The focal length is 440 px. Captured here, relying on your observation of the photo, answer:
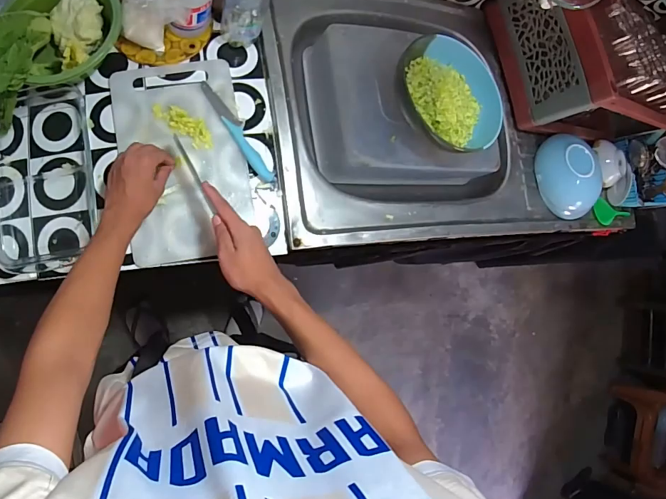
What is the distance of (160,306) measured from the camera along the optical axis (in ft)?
4.497

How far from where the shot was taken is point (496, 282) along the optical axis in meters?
1.860

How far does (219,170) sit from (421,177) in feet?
1.161

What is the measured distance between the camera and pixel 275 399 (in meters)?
0.432

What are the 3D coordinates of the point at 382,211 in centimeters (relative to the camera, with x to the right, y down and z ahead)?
(8.7, -6.5, 76.3)

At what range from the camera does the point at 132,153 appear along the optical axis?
55.9cm

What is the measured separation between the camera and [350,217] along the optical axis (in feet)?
2.458

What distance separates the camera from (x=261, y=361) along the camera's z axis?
1.585ft

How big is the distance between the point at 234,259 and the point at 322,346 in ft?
0.525

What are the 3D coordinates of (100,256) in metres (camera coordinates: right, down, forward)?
(-0.264, 0.004, 0.452)

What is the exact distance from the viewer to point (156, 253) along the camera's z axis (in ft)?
2.066

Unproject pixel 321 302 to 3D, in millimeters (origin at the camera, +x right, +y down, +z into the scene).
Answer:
(-43, 198, 1647)

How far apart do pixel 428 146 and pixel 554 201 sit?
40.1 centimetres

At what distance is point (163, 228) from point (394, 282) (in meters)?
1.169

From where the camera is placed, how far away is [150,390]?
0.417 metres

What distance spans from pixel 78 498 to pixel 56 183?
0.526m

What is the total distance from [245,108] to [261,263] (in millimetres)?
289

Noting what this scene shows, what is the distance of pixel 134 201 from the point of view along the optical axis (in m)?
0.537
